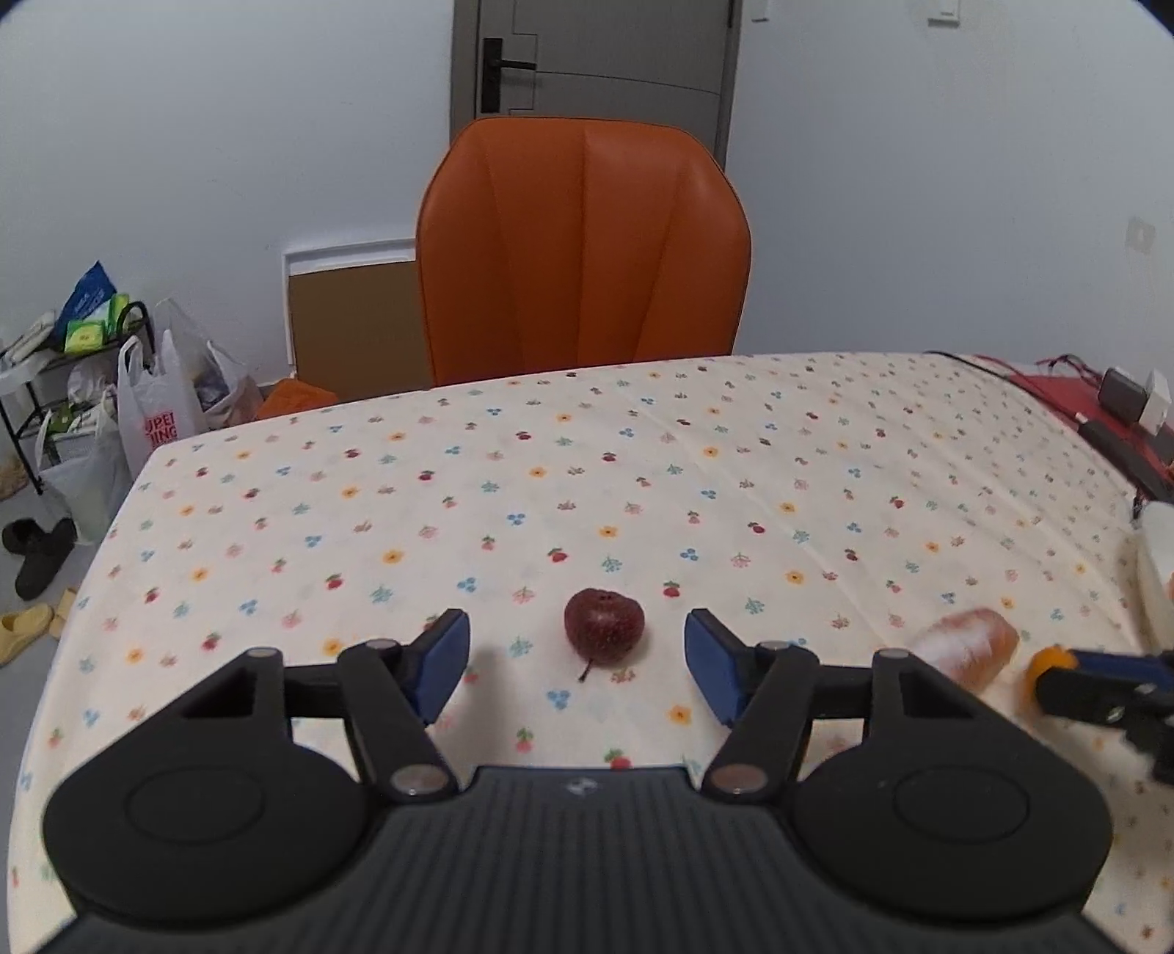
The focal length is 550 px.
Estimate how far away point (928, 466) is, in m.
0.281
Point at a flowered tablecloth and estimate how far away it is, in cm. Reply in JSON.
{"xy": [660, 470], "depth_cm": 26.3}
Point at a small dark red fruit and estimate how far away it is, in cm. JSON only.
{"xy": [603, 624], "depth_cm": 16.7}
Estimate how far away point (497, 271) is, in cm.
72.7
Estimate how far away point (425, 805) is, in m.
0.054
